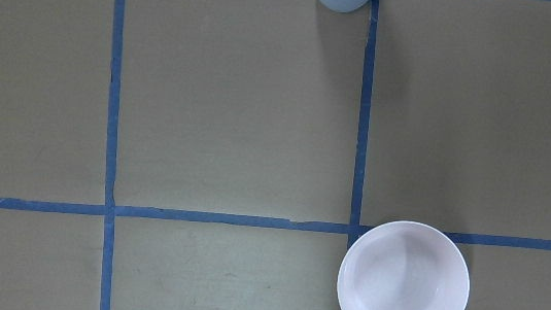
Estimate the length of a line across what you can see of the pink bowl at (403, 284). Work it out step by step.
Physical span: about 12.1 cm
Opposite edges: (337, 286), (470, 286)
Span in the image = 470 - 337 = 133 px
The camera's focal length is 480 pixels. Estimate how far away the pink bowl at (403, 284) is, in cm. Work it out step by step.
Distance = focal length * physical span / span in the image = 480 * 12.1 / 133 = 43.7 cm
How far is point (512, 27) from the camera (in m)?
0.456
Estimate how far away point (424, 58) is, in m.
0.458
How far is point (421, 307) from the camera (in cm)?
47.2
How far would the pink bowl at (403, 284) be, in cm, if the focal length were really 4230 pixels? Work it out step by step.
Distance = focal length * physical span / span in the image = 4230 * 12.1 / 133 = 384.8 cm
